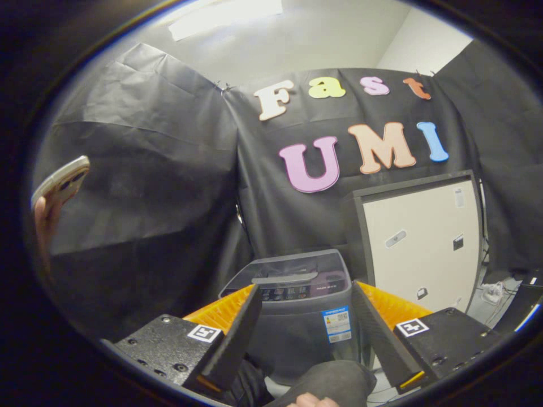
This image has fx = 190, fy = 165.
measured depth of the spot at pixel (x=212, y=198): 75.6 cm
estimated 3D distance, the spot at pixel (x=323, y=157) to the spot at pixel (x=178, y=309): 86.5 cm
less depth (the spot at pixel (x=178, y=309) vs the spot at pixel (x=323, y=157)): The spot at pixel (x=178, y=309)
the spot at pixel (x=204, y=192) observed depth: 72.0 cm
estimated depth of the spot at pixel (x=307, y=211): 73.5 cm
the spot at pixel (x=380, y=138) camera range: 67.8 cm
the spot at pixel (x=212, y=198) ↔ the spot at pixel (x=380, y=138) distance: 79.5 cm
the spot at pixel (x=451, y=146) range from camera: 58.6 cm
